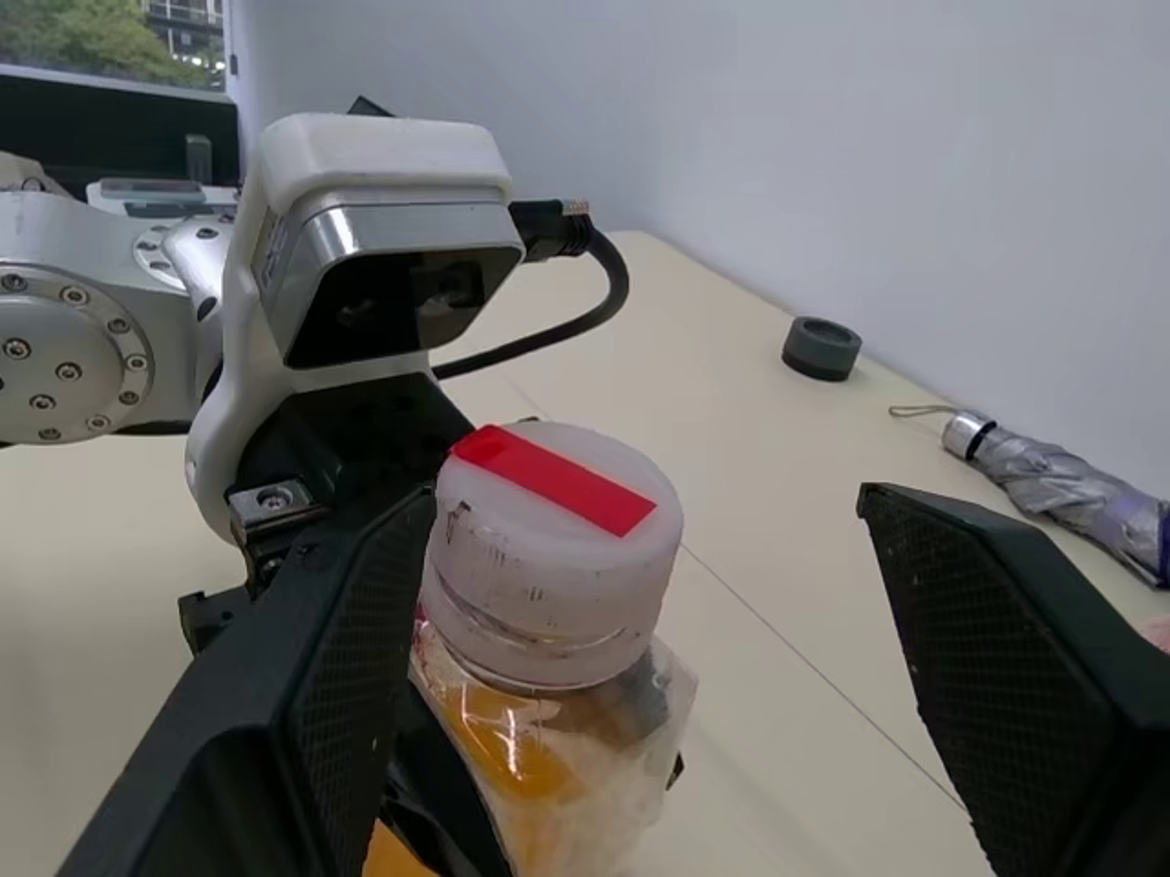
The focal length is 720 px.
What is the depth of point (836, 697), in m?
0.329
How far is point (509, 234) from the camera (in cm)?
13.9
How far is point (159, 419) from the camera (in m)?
0.218
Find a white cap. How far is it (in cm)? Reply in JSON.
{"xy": [545, 598], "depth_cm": 10.9}
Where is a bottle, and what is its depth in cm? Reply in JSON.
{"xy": [542, 667], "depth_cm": 11.5}
